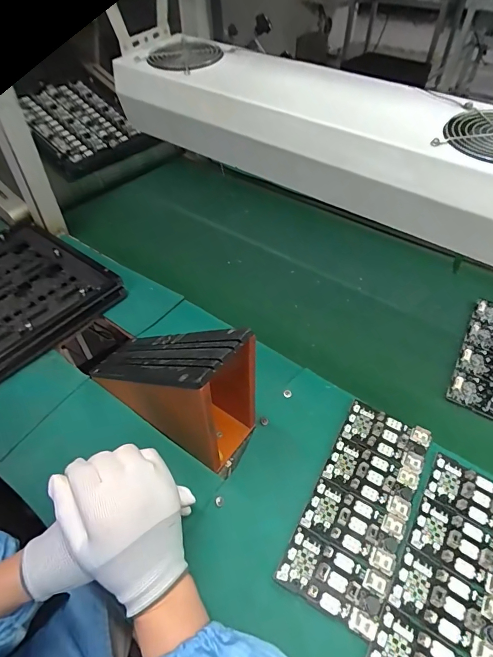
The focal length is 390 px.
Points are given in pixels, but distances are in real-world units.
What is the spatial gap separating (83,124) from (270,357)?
2.403 ft

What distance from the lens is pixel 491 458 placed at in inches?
17.54

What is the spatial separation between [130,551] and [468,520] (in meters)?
0.34

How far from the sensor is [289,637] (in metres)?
0.34

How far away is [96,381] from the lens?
52.6 cm

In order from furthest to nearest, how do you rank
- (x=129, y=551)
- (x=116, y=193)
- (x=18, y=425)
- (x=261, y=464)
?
(x=116, y=193)
(x=18, y=425)
(x=261, y=464)
(x=129, y=551)

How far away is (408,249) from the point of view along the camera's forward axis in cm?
72.2

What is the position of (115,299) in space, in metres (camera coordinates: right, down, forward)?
(-0.211, -0.047, 0.620)

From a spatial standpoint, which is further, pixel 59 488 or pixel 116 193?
pixel 116 193

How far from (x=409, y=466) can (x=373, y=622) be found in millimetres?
158

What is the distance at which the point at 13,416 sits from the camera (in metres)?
0.50

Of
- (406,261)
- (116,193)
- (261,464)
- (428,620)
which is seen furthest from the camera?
(116,193)

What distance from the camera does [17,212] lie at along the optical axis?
73.5 cm

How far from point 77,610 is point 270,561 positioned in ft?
1.04

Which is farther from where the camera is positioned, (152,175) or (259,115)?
(152,175)

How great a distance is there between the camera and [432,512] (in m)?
0.40

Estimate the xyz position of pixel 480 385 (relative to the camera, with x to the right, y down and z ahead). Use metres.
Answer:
(0.316, 0.077, 0.520)

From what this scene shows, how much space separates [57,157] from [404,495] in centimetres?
87.7

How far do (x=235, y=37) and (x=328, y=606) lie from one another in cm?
124.4

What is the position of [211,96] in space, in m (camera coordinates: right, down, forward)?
(-0.046, -0.307, 0.511)

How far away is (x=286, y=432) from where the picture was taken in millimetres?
474

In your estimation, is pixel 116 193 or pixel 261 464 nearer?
pixel 261 464

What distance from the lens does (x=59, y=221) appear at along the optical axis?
730 millimetres
